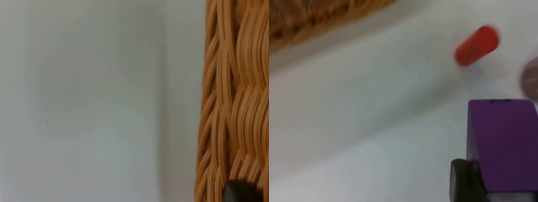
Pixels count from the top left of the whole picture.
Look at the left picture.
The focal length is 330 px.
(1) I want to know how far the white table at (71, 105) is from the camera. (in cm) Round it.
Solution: 21
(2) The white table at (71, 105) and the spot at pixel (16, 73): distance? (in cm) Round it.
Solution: 4
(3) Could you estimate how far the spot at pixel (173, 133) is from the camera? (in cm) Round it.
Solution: 26
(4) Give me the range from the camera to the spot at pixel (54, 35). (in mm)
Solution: 205
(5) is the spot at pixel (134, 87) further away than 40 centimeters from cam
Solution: no
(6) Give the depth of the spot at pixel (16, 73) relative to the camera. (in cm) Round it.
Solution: 20
